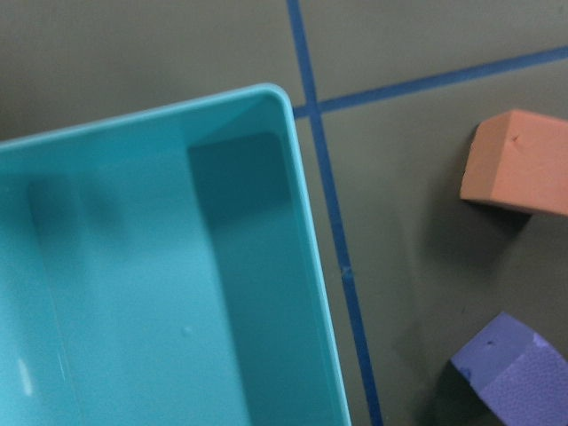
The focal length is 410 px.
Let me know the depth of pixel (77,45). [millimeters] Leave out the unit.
341
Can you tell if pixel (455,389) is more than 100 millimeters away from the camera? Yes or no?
Yes.
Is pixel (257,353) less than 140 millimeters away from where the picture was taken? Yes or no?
No.
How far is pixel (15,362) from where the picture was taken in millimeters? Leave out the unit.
320
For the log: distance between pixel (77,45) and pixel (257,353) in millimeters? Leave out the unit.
299
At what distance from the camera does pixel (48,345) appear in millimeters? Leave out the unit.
350
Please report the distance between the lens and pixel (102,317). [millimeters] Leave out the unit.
356
